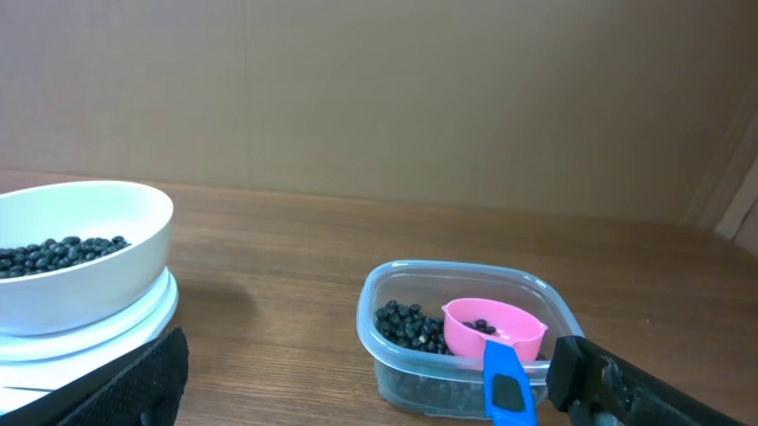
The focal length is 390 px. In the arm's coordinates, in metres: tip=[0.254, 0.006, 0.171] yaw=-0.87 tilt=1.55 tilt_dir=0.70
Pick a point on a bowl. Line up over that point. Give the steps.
Bowl: at (56, 301)
Where the gripper would land: below the image
Error right in the image ≈ -0.205 m
Error up in the image ≈ 0.130 m
Image right, in the arm's axes = (cos(yaw), sin(yaw)) = (cos(-0.87), sin(-0.87)) = (0.645, -0.764)
Image up, in the arm's axes = (-sin(yaw), cos(yaw)) = (0.764, 0.645)
Move = error right × image right + error up × image up = -0.205 × (0.645, -0.764) + 0.130 × (0.764, 0.645) = (-0.033, 0.240) m
Goal = tip + move = (0.254, 0.006) + (-0.033, 0.240) = (0.221, 0.246) m
Length of the move = √((-0.033)² + 0.240²) = 0.242 m
Lined up before the move (within 0.02 m)? 0.242 ≥ 0.02, so no
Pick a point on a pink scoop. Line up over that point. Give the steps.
Pink scoop: at (509, 320)
Where the gripper would land: below the image
Error right in the image ≈ 0.120 m
Error up in the image ≈ 0.178 m
Image right, in the arm's axes = (cos(yaw), sin(yaw)) = (cos(-0.87), sin(-0.87)) = (0.645, -0.764)
Image up, in the arm's axes = (-sin(yaw), cos(yaw)) = (0.764, 0.645)
Move = error right × image right + error up × image up = 0.120 × (0.645, -0.764) + 0.178 × (0.764, 0.645) = (0.213, 0.023) m
Goal = tip + move = (0.254, 0.006) + (0.213, 0.023) = (0.467, 0.029) m
Length of the move = √(0.213² + 0.023²) = 0.214 m
Lined up before the move (within 0.02 m)? 0.214 ≥ 0.02, so no
